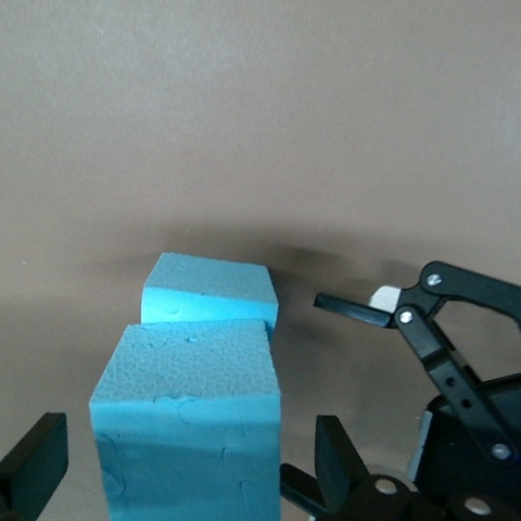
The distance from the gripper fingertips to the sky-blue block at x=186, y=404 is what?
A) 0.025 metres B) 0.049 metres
B)
